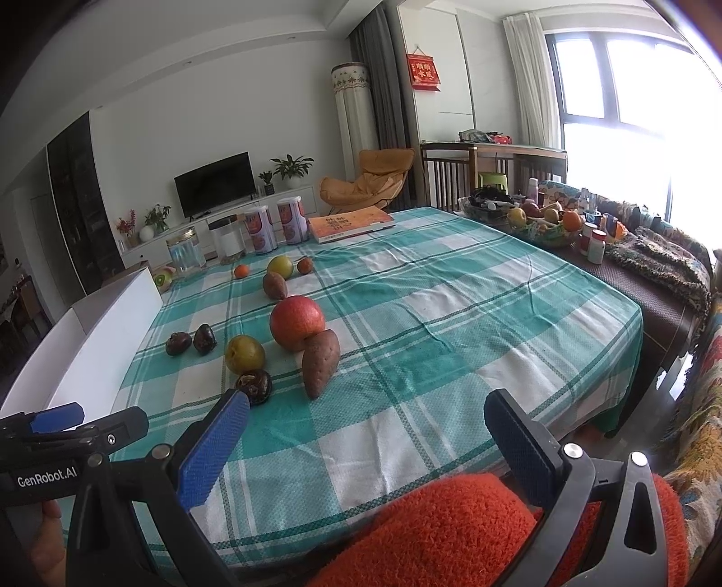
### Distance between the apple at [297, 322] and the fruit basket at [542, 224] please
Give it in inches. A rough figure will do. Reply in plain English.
Just about 30 inches.

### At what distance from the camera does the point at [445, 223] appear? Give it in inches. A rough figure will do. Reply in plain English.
I'd estimate 27 inches.

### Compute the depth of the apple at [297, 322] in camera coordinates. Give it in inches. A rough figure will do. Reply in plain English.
The apple at [297, 322] sits about 12 inches away.

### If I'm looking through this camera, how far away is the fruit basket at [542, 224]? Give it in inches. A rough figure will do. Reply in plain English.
Looks like 27 inches.

